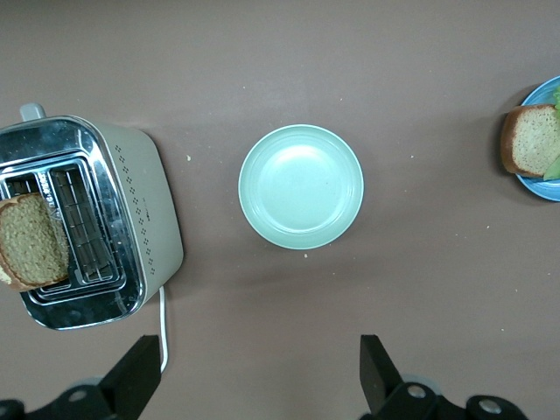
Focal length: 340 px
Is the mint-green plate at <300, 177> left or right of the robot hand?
right
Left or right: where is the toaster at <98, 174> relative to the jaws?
left
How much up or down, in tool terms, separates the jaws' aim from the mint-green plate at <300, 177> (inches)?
3.4 in up
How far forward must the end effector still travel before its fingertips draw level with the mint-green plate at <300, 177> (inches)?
15.6 in
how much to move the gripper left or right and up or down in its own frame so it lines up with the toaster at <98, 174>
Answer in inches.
7.7 in left / 3.4 in up
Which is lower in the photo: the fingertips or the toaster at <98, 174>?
the fingertips
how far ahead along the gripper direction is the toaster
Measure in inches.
8.7 in
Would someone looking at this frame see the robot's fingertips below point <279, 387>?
no
